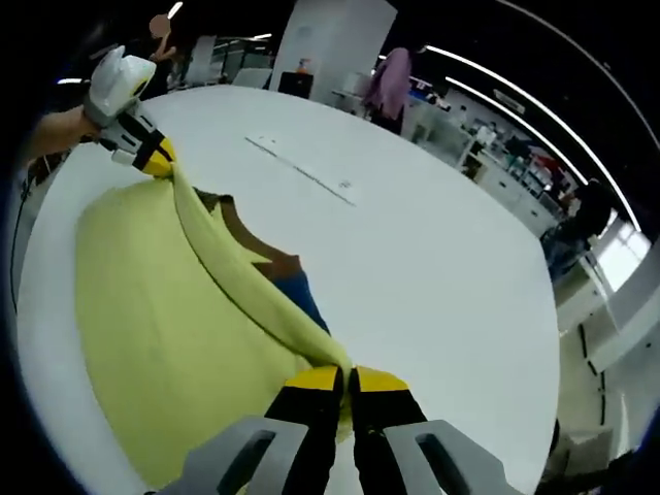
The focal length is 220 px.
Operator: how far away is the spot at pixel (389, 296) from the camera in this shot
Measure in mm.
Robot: 206
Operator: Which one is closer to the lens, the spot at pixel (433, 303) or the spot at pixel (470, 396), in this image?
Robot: spot at pixel (470, 396)
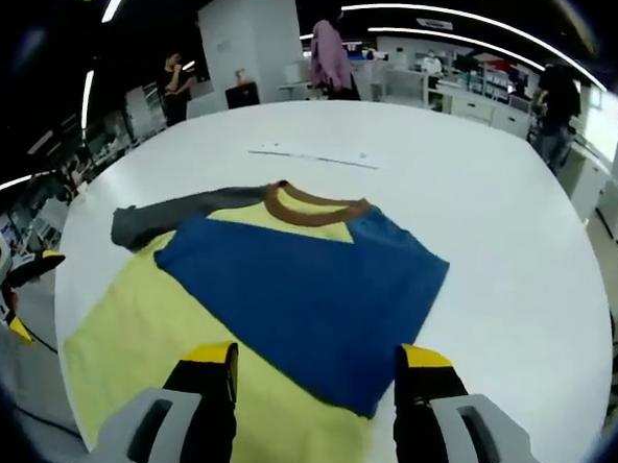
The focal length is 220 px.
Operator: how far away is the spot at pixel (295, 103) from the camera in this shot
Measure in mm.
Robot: 898
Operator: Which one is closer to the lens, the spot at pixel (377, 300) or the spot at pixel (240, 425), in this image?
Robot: spot at pixel (240, 425)
